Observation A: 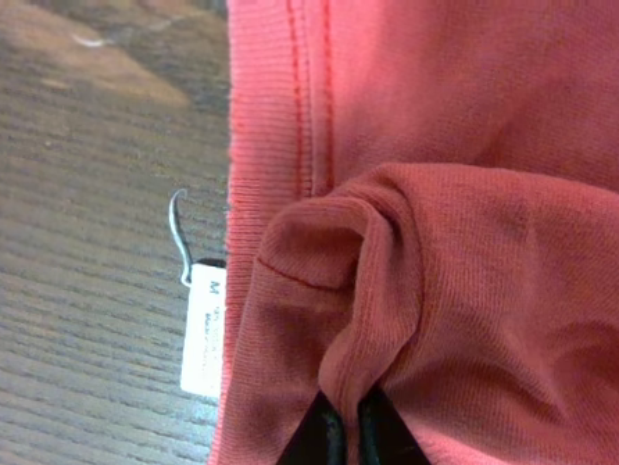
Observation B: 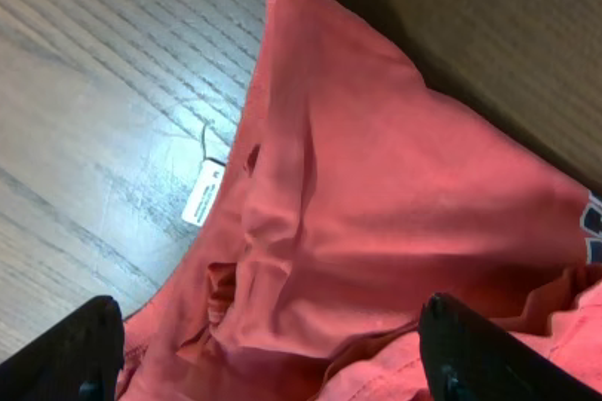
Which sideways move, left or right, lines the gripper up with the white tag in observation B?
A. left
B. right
A
